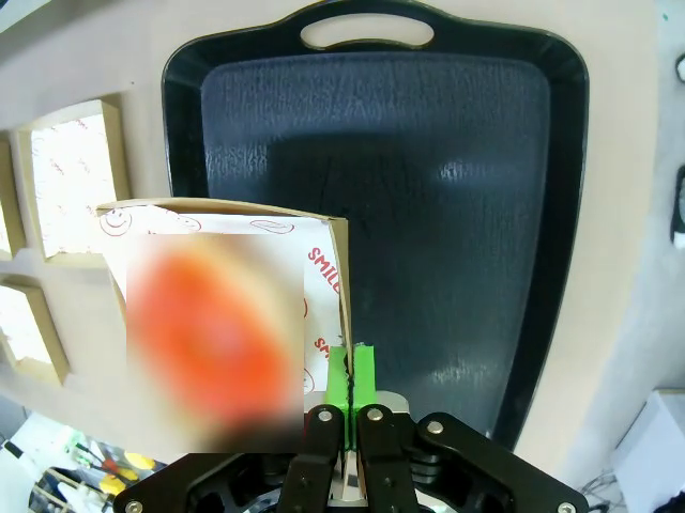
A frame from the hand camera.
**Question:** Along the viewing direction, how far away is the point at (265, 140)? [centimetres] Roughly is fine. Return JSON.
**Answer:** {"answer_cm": 26}

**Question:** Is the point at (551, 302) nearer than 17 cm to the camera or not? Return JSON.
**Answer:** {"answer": false}

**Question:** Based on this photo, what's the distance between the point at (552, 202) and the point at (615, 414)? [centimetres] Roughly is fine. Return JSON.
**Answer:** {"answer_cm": 165}

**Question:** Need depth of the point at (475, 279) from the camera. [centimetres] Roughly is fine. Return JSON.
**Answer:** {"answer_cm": 28}

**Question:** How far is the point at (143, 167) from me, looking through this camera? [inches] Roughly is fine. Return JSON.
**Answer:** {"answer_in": 11}

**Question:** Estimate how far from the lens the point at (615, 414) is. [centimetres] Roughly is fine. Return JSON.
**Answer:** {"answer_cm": 131}

